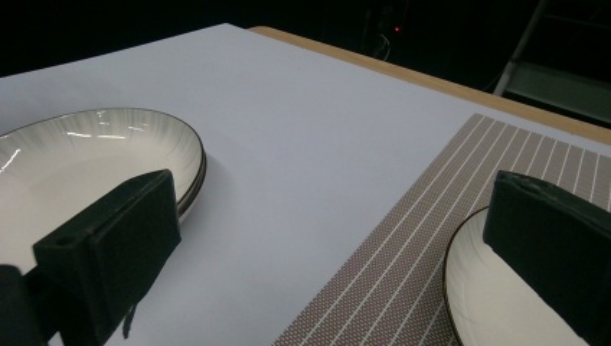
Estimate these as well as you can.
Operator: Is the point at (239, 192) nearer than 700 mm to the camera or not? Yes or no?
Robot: yes
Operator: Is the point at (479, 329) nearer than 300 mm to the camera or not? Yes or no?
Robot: yes
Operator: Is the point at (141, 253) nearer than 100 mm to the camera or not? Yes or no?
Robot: yes
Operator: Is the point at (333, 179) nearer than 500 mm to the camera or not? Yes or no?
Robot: yes
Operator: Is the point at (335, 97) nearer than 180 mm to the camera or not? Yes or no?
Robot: no
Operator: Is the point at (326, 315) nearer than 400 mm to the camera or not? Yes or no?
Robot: yes
